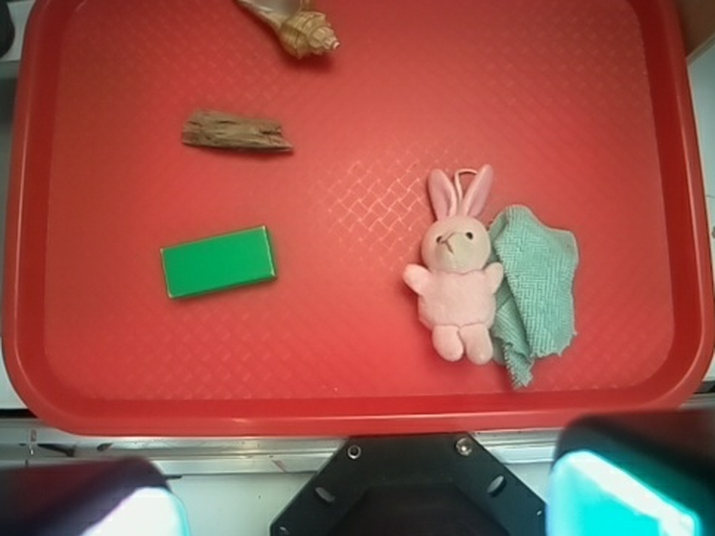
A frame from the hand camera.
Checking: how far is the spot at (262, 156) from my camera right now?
Around 29.3 cm.
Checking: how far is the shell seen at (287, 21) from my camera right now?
Around 27.9 cm.
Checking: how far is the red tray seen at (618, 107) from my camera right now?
Around 29.5 cm.
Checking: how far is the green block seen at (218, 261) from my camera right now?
Around 27.5 cm.
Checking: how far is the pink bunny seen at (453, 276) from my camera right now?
Around 24.9 cm.
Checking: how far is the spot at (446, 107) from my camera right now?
Around 29.5 cm.
